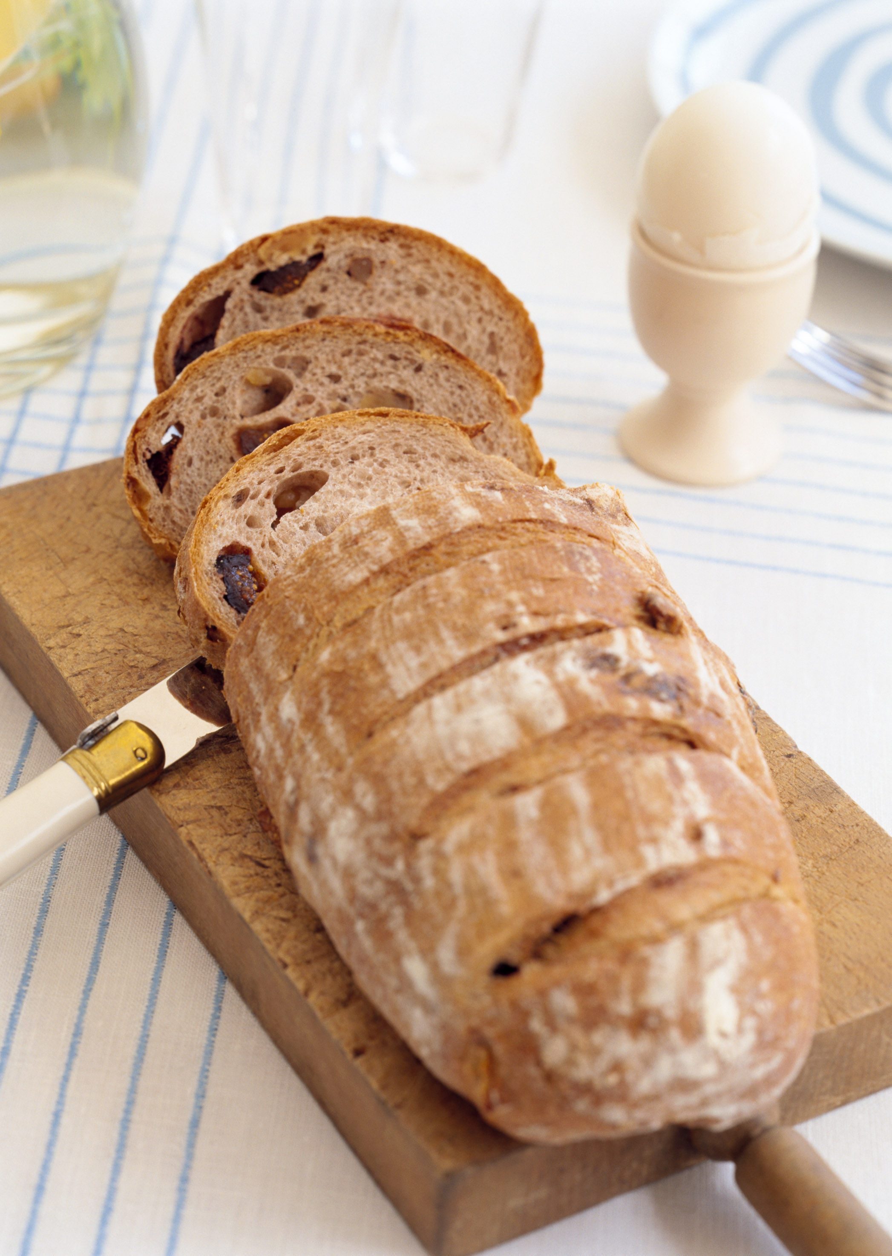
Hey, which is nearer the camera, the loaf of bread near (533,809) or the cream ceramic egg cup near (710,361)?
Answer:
loaf of bread
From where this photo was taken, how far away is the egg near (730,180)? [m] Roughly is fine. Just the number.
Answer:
0.52
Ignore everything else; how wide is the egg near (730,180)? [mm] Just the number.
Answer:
48
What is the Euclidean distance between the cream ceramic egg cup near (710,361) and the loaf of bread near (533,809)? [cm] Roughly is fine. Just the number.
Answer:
21
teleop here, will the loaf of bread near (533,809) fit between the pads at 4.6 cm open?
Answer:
No
